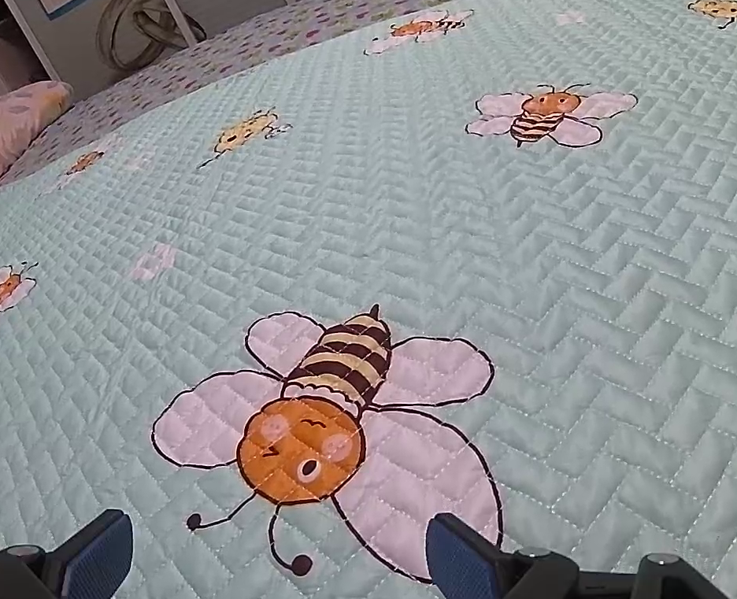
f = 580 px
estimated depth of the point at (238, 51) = 1183 millimetres.
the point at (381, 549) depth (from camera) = 201 millimetres.
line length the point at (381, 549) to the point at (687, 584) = 143 millimetres.
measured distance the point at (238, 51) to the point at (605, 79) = 932 millimetres.
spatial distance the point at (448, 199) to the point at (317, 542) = 242 millimetres.
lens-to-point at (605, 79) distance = 460 millimetres.
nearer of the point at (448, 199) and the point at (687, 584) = The point at (687, 584).
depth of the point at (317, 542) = 211 millimetres.
